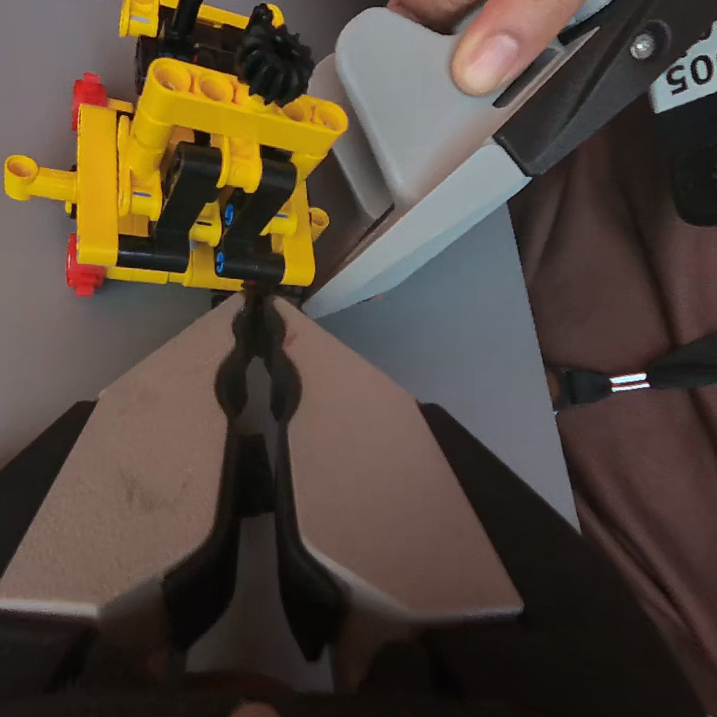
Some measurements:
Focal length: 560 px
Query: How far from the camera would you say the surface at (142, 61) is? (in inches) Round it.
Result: Approximately 4 in.
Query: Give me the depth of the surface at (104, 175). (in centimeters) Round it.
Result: The camera is 11 cm from the surface at (104, 175).
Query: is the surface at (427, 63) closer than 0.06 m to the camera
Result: No.
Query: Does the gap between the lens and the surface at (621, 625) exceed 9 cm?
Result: No.
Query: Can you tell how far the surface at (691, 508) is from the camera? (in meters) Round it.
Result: 0.29 m or so.
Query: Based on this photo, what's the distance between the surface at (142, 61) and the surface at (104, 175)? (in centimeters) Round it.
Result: Estimated: 3 cm.
